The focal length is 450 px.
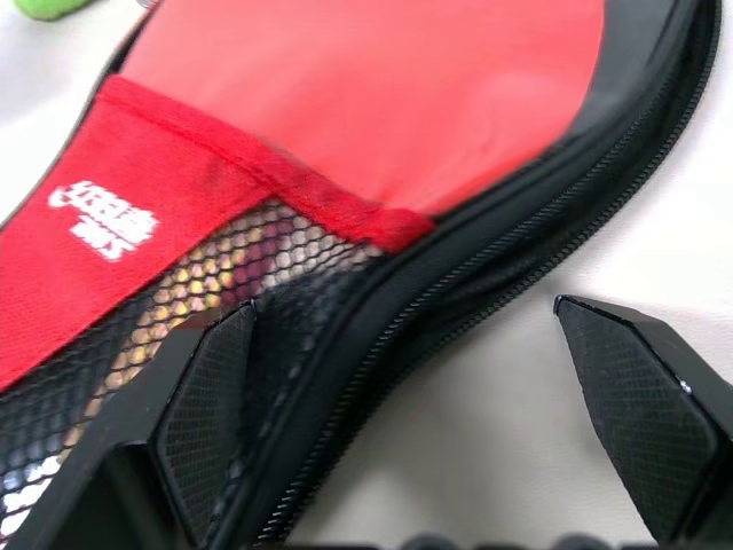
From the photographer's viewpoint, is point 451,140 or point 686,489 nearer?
point 686,489

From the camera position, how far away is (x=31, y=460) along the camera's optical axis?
3.80 inches

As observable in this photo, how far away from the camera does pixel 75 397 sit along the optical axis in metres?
0.099

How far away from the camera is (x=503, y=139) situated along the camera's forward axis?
109 mm

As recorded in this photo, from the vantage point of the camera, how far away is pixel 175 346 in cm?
7.3

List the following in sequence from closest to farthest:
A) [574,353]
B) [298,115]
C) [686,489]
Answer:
[686,489]
[574,353]
[298,115]

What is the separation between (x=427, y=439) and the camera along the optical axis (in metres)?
0.103

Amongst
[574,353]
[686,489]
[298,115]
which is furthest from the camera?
[298,115]

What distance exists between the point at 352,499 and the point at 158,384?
5.7cm

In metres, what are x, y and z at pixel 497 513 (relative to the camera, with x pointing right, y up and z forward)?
(0.029, -0.051, 0.095)

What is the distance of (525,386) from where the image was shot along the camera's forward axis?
0.103 m

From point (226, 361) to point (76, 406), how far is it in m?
0.044

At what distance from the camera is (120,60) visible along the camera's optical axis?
0.153 m

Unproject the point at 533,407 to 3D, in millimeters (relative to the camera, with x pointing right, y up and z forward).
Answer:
(39, -30, 101)

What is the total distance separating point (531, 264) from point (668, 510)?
0.056m

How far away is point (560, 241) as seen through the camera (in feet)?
0.356

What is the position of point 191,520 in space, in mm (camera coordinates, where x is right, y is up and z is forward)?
(-24, -35, 65)

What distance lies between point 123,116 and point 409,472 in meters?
0.125

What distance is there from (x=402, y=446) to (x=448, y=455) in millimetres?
10

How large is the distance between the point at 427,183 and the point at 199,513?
79 mm

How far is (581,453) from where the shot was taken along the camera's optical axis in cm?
9.6

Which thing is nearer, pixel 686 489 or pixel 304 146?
pixel 686 489
